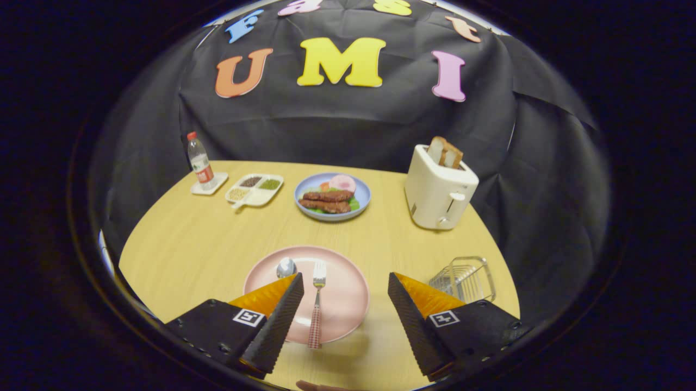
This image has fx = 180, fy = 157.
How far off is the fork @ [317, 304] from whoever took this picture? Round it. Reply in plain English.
The depth of the fork @ [317, 304] is 22 centimeters.

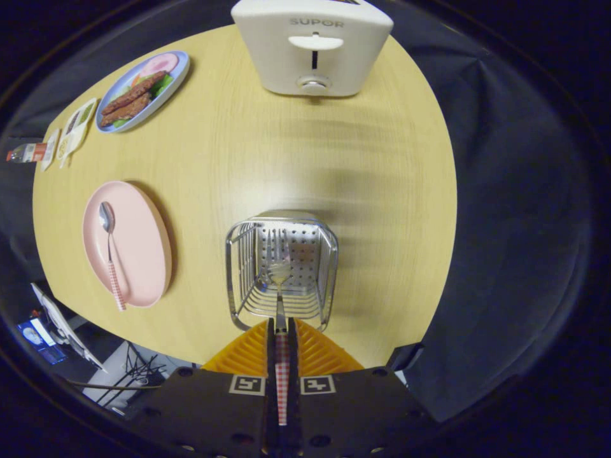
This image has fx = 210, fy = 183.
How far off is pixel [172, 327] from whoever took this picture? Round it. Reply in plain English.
The depth of pixel [172, 327] is 26 centimeters.

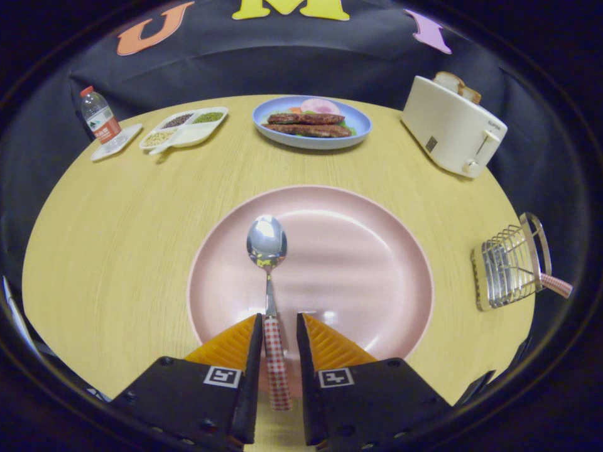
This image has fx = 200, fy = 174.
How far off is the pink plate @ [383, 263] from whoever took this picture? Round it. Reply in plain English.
The depth of the pink plate @ [383, 263] is 18 centimeters.

